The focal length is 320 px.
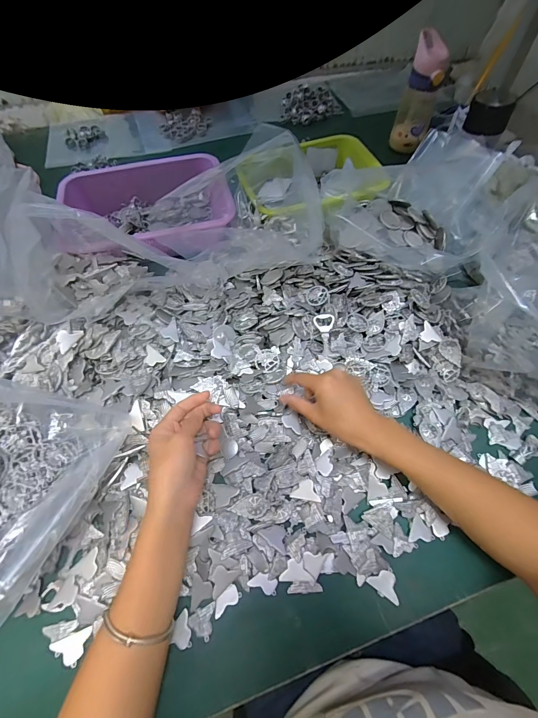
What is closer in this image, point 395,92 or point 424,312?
point 424,312

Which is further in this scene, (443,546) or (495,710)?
(443,546)

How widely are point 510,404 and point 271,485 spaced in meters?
0.342

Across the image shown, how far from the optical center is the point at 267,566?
13.58 inches

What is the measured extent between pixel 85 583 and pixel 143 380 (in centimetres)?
22.3

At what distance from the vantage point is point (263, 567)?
1.136 ft

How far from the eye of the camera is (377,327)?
468mm

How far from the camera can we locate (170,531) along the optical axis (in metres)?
0.288

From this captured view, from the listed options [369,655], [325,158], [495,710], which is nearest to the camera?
[495,710]

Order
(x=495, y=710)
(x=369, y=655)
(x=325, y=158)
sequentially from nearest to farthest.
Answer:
(x=495, y=710) → (x=369, y=655) → (x=325, y=158)

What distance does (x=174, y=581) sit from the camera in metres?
0.287

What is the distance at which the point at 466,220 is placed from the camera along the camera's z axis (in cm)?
57.1

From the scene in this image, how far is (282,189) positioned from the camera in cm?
62.1

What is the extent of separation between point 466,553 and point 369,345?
10.57 inches

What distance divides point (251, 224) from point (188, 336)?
0.794 ft

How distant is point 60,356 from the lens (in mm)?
425

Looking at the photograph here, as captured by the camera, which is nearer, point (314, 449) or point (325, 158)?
point (314, 449)

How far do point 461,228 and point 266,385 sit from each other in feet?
1.524

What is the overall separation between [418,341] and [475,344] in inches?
2.89

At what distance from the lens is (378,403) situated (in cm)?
42.7

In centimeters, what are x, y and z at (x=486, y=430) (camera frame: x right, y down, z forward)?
(28.8, 9.5, 42.1)

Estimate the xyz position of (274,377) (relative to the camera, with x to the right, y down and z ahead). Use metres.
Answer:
(0.007, 0.025, 0.438)

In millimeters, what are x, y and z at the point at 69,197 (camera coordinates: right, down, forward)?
(-370, -299, 590)
